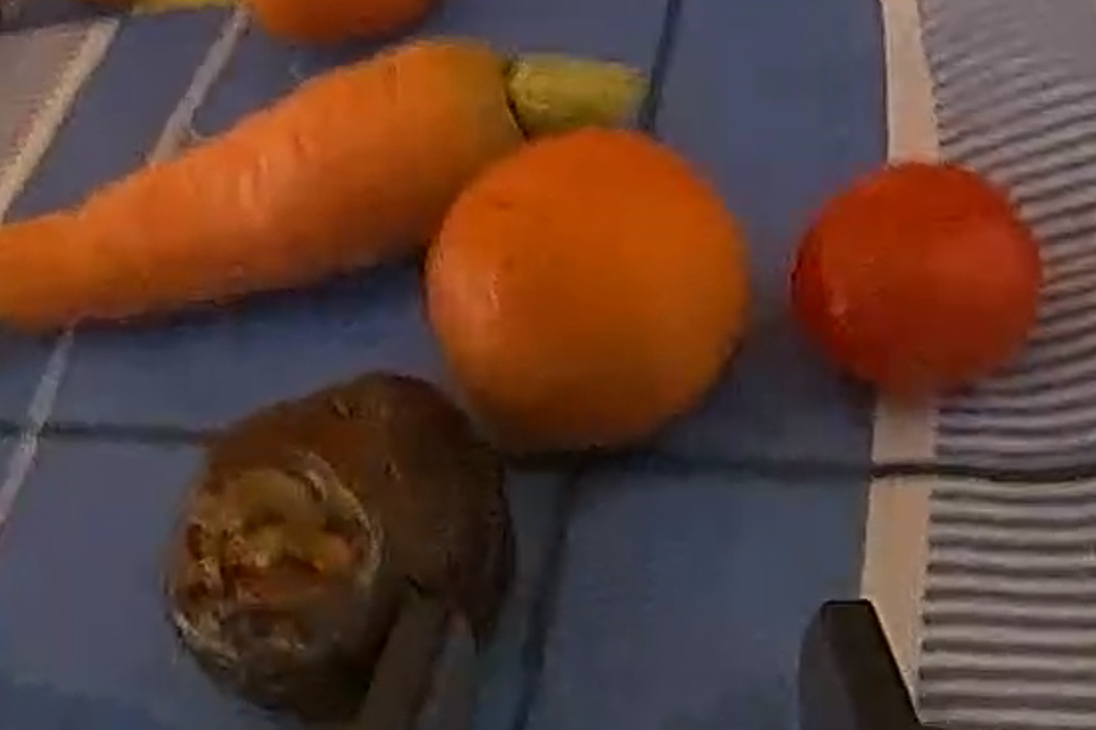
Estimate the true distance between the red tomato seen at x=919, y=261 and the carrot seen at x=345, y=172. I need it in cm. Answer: Best guess: 8.1 cm.
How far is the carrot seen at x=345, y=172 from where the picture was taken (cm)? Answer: 17.0 cm, roughly.
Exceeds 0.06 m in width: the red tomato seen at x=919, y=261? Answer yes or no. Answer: no
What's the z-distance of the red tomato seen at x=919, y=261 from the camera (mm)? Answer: Looks like 139 mm.
